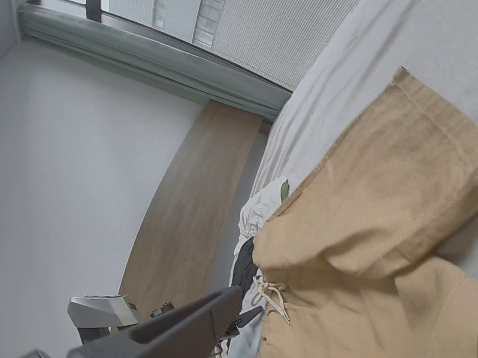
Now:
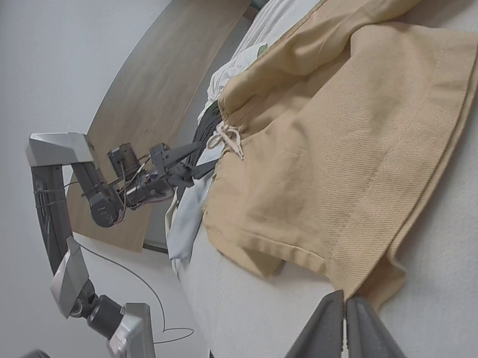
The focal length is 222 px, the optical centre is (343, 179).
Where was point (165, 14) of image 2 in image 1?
[186, 143]
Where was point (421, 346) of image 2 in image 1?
out of view
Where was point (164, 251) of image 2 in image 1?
out of view
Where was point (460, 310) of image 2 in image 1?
out of view
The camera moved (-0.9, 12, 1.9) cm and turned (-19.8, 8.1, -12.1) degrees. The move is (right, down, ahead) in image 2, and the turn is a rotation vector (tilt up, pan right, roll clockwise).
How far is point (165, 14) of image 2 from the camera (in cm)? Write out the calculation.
In image 1: (186, 143)
Lens distortion: too large to triangulate
Estimated depth ≈ 78.4 cm
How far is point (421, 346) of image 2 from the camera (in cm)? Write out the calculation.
In image 1: out of view, so can't triangulate
Estimated depth ≈ 8.2 cm
